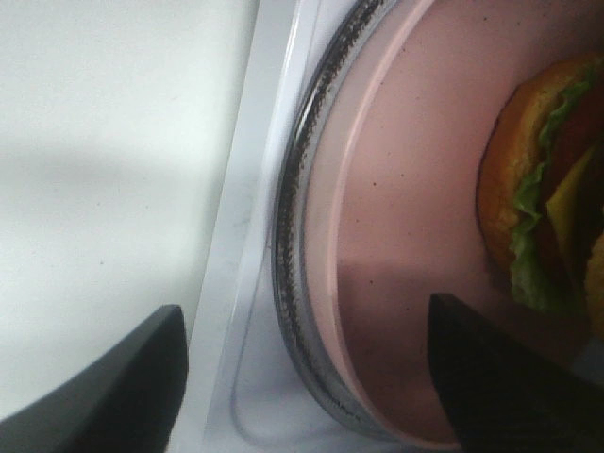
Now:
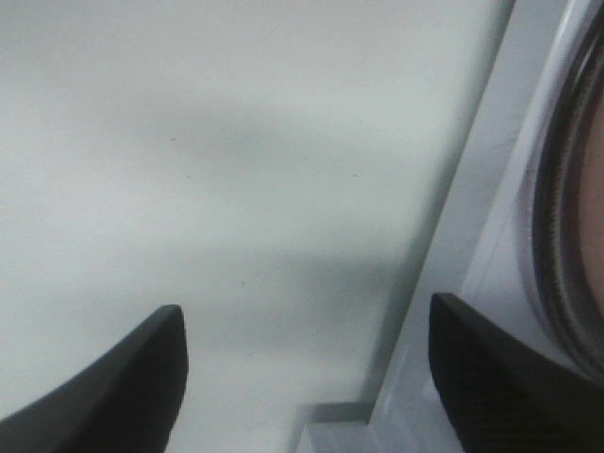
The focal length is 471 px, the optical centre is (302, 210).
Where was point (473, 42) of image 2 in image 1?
[208, 107]
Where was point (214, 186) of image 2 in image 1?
out of view
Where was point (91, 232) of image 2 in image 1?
out of view
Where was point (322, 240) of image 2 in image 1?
[63, 332]
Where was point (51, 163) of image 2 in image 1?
out of view
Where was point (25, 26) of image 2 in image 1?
out of view
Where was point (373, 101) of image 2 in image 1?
[103, 172]
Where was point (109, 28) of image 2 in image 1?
out of view
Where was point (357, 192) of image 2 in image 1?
[101, 272]
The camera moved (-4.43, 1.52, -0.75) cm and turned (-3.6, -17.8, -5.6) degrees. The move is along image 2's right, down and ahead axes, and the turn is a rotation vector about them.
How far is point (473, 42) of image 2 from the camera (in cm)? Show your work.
Same point in image 1: (208, 107)
Lens distortion: small
Corrected for the turn = (208, 107) rotated by (3.6, 17.8, 5.6) degrees = (367, 75)
Shift in x = 367 − 473 = -106 px
Pixels from centre = 367 − 302 = 65 px
Depth = (focal length × move right − pixels from centre × move ahead) ÷ shift = (471 × (-4.43) − 65 × (-0.75)) ÷ (-106) = (-2086.53 − (-48.75)) ÷ (-106) = -2037.78 ÷ (-106) = 19.2 cm
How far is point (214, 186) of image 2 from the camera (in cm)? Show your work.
Same point in image 1: out of view, so can't triangulate
Depth ≈ 19.6 cm
